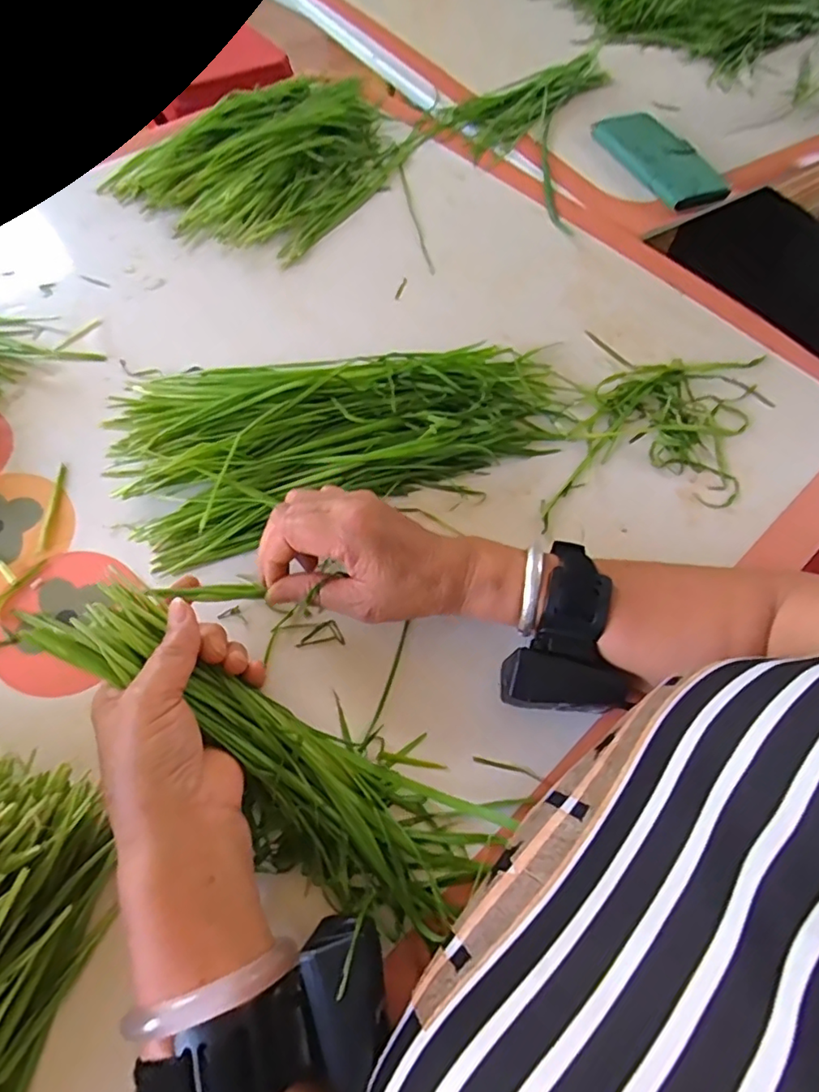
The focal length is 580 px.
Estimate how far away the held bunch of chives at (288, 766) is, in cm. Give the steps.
Edges: (21, 616), (447, 887)
Actual size ≈ 27.8 cm
Apparent size = √((447 − 21)² + (887 − 616)²) = 505 px
Depth = focal length × actual size / apparent size = 580 × 27.8 / 505 = 31.9 cm
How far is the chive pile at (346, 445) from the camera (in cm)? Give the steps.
Edges: (115, 493), (550, 366)
Actual size ≈ 34.6 cm
Apparent size = √((550 − 115)² + (493 − 366)²) = 453 px
Depth = focal length × actual size / apparent size = 580 × 34.6 / 453 = 44.3 cm
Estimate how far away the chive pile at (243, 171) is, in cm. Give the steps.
Edges: (99, 190), (424, 137)
Actual size ≈ 35.1 cm
Apparent size = √((424 − 99)² + (190 − 137)²) = 329 px
Depth = focal length × actual size / apparent size = 580 × 35.1 / 329 = 61.9 cm
